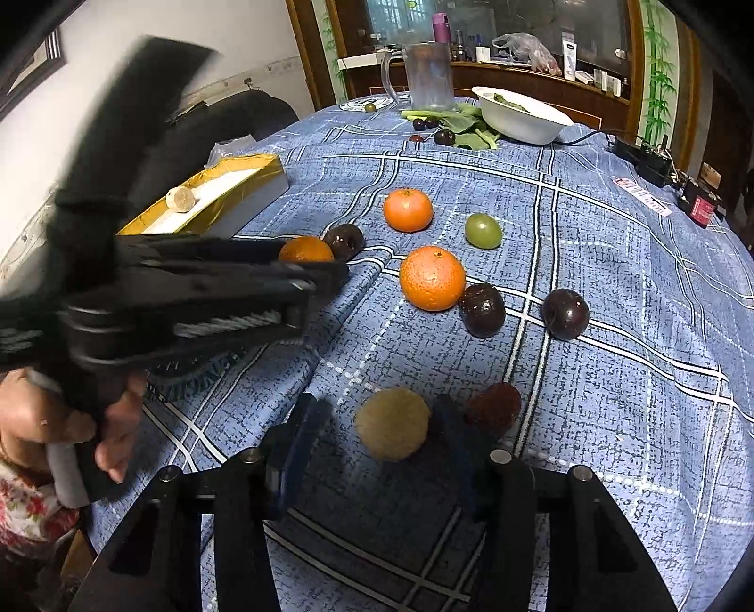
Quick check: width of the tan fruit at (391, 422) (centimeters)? 2.9
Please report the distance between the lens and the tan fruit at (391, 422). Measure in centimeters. 10.9
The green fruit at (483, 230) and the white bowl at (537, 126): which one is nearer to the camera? green fruit
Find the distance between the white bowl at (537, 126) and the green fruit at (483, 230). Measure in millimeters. 248
